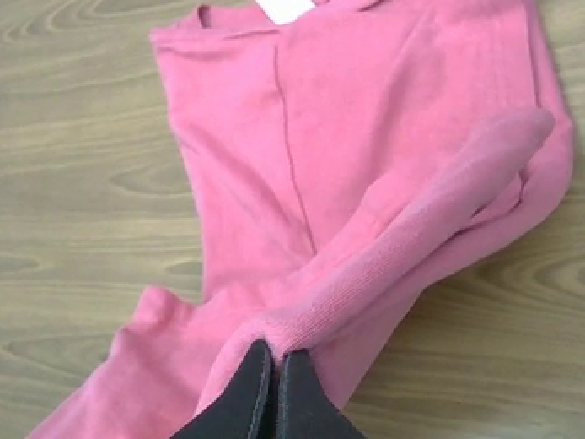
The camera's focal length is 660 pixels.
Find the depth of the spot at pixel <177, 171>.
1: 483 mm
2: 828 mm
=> 1
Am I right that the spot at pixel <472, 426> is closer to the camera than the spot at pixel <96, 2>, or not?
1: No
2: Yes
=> 2
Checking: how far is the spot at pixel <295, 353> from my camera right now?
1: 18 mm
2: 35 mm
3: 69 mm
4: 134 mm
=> 4
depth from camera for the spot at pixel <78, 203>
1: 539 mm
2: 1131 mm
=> 1
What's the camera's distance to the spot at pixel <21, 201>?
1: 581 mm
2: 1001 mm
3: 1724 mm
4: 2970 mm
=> 1
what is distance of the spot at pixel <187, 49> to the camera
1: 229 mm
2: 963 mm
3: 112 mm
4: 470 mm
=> 4
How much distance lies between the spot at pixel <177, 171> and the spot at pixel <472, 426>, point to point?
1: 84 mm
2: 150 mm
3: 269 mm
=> 3
